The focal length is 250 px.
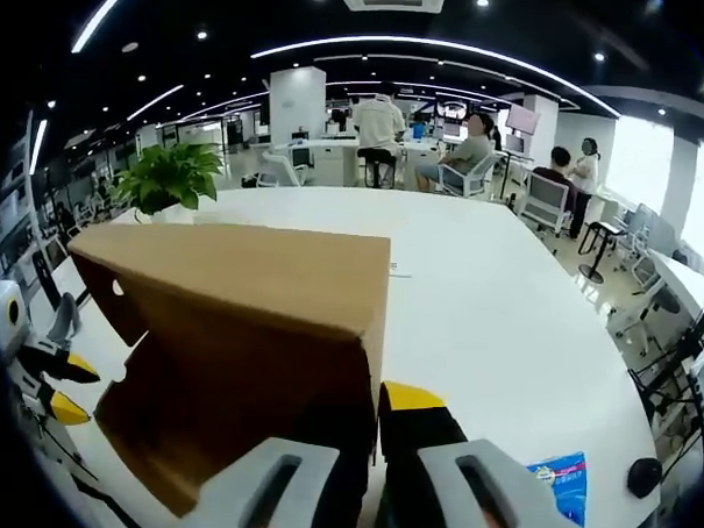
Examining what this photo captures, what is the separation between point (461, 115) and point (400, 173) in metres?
1.16

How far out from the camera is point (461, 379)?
275mm

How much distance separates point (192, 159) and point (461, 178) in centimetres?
227.2

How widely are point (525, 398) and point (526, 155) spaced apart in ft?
11.79

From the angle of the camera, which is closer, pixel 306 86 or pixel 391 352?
pixel 391 352

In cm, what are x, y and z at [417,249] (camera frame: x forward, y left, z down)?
(56.3, -15.3, -3.5)

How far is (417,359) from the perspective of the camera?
31.0 centimetres

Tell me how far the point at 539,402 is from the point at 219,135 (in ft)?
22.48

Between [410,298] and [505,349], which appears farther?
[410,298]

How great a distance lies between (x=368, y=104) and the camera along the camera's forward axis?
6.961ft

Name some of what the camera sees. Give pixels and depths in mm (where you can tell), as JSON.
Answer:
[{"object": "blue packet", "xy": [560, 472]}, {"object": "white table", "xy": [489, 302], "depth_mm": 400}, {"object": "potted green plant", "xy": [169, 173], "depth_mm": 498}, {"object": "brown cardboard shoe box", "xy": [240, 327]}]

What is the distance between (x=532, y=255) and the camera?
1.790 ft

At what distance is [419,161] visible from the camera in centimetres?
268.7

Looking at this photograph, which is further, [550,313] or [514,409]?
[550,313]

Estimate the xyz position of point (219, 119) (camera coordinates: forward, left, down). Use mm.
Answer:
(4797, 3444, -3707)

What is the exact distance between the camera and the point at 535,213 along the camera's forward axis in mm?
1938

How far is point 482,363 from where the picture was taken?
0.961 ft

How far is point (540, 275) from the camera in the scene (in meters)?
0.47
